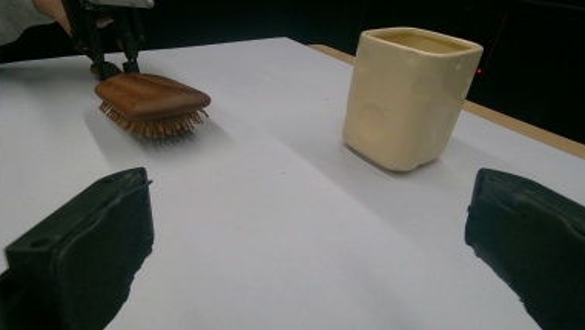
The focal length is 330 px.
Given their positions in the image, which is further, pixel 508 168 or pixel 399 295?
pixel 508 168

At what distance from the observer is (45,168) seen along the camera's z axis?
0.27 meters

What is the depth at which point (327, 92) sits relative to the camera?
1.516 feet

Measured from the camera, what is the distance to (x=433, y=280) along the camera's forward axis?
8.28 inches

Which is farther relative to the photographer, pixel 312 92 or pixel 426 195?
pixel 312 92

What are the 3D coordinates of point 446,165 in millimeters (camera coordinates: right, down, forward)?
(147, 0, 326)

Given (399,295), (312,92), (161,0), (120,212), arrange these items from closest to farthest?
(120,212) → (399,295) → (312,92) → (161,0)

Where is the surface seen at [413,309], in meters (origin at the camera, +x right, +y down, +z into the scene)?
(0.068, 0.082, 0.192)

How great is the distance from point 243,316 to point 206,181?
0.413 feet

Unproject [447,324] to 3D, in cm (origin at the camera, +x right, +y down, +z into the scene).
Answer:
(8.5, 8.7, 18.6)

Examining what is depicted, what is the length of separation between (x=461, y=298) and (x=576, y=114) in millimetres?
1670

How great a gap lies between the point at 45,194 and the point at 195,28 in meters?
1.09

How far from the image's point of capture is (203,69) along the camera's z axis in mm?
501

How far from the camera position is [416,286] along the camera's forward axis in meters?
0.21

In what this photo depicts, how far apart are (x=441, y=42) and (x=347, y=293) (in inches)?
9.23

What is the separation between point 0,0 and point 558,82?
5.628 ft

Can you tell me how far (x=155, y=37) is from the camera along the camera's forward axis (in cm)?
112.2

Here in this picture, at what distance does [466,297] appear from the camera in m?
0.20

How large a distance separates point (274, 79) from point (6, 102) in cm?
33.0

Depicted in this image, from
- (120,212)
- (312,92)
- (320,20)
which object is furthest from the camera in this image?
(320,20)

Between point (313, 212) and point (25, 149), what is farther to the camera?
point (25, 149)

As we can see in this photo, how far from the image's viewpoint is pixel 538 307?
73 mm

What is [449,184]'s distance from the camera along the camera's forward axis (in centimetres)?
29.9
